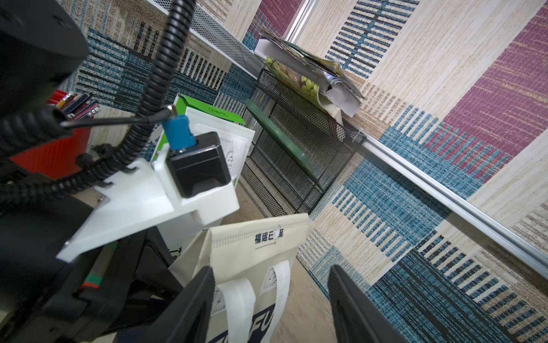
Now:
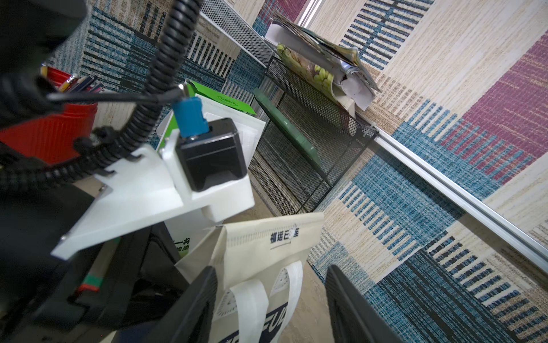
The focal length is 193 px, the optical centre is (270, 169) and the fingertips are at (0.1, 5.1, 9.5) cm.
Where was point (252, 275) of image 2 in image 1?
[238, 274]
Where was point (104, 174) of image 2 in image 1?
[103, 186]
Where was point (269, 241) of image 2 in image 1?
[254, 241]
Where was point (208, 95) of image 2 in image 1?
[200, 108]
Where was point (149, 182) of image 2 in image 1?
[142, 191]
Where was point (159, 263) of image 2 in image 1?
[153, 265]
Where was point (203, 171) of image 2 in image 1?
[191, 180]
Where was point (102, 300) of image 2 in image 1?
[102, 296]
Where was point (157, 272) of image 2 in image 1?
[152, 274]
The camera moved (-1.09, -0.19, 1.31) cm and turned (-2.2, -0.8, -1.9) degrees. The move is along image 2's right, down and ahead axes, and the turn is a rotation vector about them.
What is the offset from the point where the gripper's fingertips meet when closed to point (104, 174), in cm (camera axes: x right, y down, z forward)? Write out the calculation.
Match in image 1: (103, 186)
Lens distortion: small
Without the rotation = (103, 186) rotated by (2.2, 0.8, 1.9) degrees = (108, 173)
Disparity in x = 108 - 104 = 4 px, too small to triangulate
Depth ~ 9.2 cm
Right of the camera = (x - centre x) * depth / focal length = (104 - 270) * 9.2 / 193 = -7.9 cm
Down from the camera = (y - centre y) * depth / focal length = (174 - 169) * 9.2 / 193 = 0.2 cm
From the fingertips = (right, down, depth) - fingertips = (-7.9, 0.2, 9.2) - (0.1, 5.1, 9.5) = (-8.0, -4.9, -0.3) cm
Would closing now pinch that exact spot? no
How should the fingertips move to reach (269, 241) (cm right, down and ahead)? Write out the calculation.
Match in image 1: (254, 241)
Lens distortion: small
Without the rotation = (254, 241) rotated by (2.2, 0.8, 1.9) degrees = (255, 232)
Disparity in x = 255 - 269 = -14 px
Pixels from centre = 255 - 270 = -15 px
Depth = (focal length * move right - pixels from centre * move ahead) / disparity = (193 * (-1.09) - (-15) * 1.31) / (-14) = (-210.37 - (-19.65)) / (-14) = -190.72 / (-14) = 13.6 cm
Right of the camera ~ -0.1 cm
Down from the camera ~ 4.7 cm
From the fingertips = (right, down, depth) - fingertips = (-0.1, 4.7, 13.6) - (0.1, 5.1, 9.5) = (-0.2, -0.4, 4.1) cm
Would closing now pinch that exact spot? no
